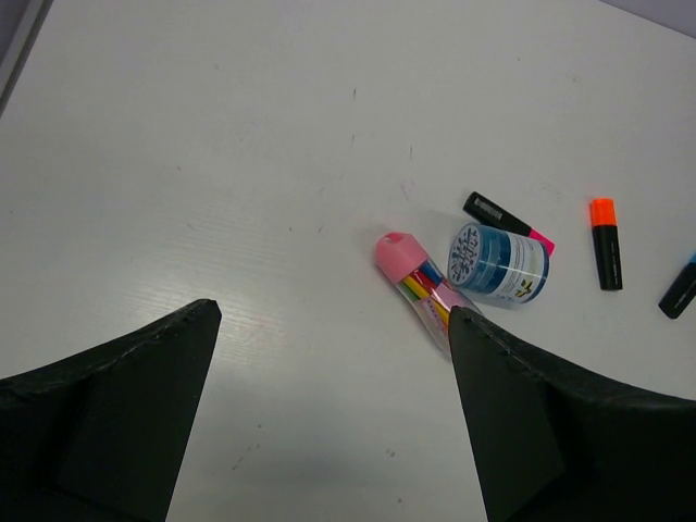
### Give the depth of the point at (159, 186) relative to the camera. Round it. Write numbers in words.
Thirty-eight centimetres.

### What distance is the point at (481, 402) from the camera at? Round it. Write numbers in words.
Eleven centimetres.

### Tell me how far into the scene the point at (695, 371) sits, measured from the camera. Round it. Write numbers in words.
Forty-eight centimetres.

